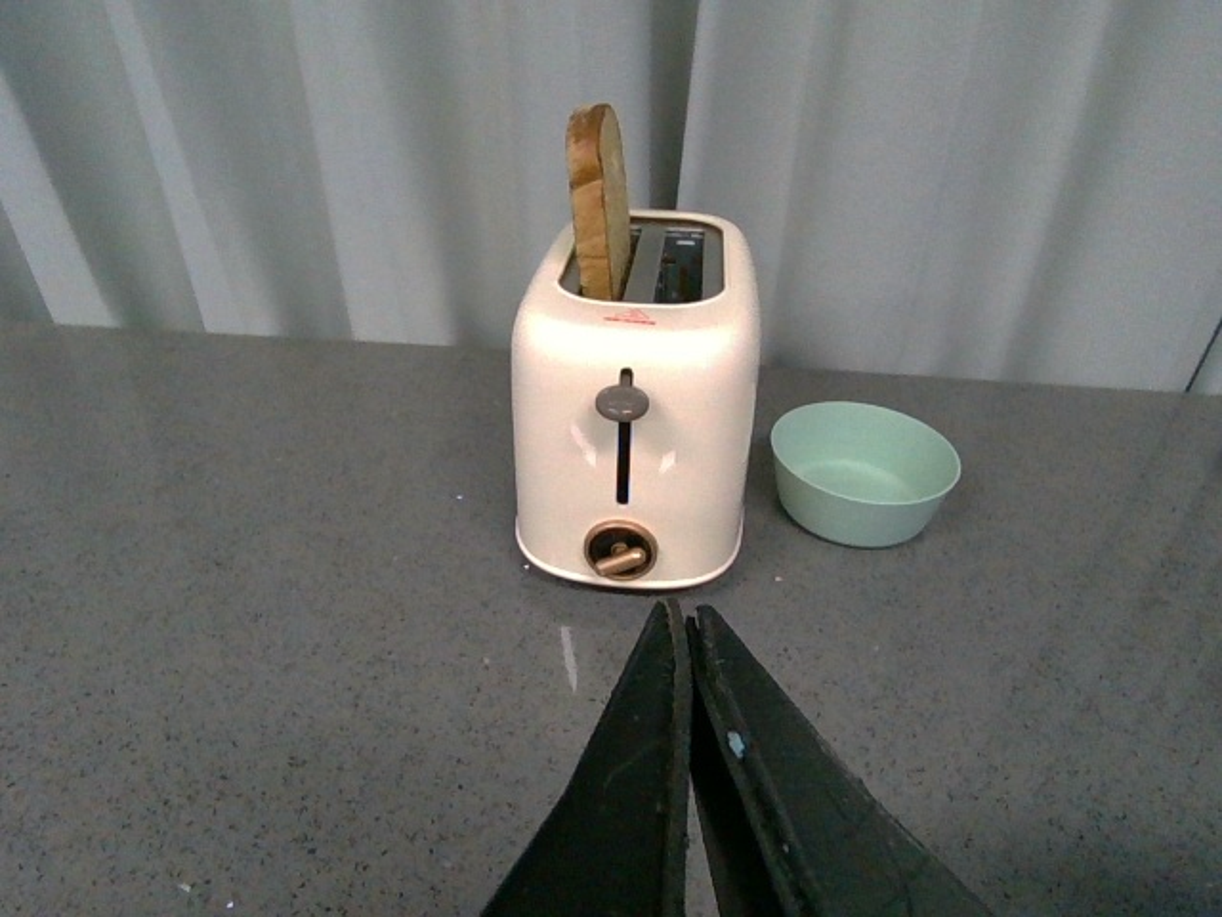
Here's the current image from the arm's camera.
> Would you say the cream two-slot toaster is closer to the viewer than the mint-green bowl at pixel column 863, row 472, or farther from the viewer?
closer
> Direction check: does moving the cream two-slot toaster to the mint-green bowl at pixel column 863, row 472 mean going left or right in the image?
right
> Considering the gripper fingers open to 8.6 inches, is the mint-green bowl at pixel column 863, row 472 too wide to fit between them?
no
